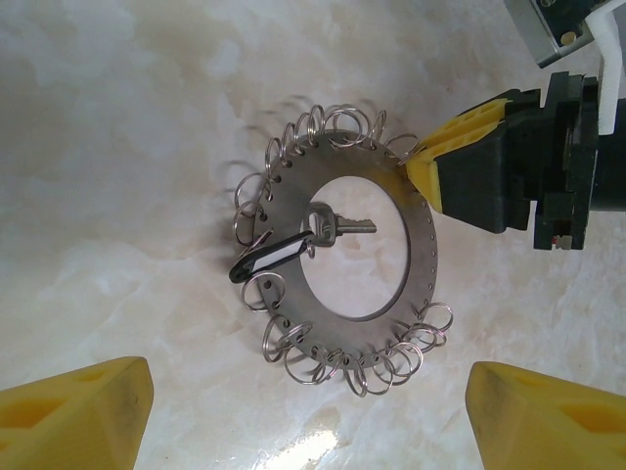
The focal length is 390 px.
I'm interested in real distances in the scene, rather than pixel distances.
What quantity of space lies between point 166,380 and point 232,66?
0.157m

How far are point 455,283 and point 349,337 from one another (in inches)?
4.08

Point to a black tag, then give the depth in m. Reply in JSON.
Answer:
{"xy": [269, 258], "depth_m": 0.184}

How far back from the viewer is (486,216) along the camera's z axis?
0.216 m

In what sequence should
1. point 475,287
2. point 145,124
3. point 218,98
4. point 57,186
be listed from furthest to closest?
point 475,287
point 218,98
point 145,124
point 57,186

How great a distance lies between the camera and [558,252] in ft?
1.212

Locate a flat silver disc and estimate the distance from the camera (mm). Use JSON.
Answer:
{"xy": [423, 266], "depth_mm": 263}

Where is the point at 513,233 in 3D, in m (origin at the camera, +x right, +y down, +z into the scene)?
(0.177, -0.004, 0.328)

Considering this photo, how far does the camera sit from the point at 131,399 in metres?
0.086

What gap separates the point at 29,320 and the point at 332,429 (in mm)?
154

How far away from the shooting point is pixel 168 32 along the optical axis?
0.603 feet

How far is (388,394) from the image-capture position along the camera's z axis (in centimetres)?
23.4

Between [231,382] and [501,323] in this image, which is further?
[501,323]

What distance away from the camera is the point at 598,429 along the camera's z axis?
2.75 inches

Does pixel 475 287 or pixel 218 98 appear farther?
pixel 475 287

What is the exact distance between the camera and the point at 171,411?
0.167 meters

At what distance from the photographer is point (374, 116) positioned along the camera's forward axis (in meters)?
0.253

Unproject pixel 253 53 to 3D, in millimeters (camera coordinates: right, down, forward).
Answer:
(-29, -101, 208)

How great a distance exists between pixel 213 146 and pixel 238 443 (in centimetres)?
14.3
